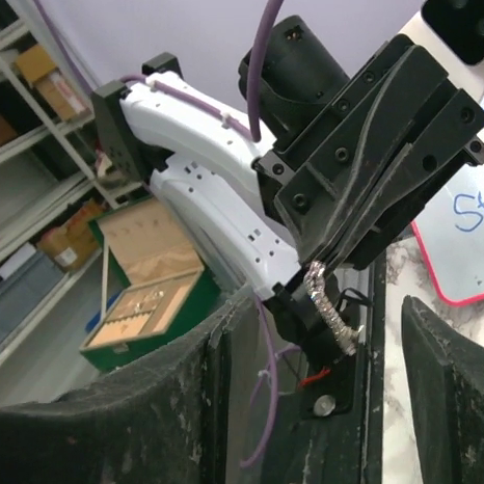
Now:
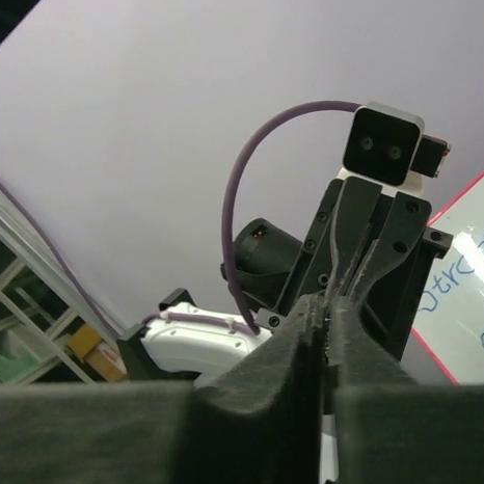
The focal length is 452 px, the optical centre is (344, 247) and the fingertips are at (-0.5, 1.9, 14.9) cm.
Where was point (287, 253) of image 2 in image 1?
[315, 75]
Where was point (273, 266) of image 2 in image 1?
[297, 82]
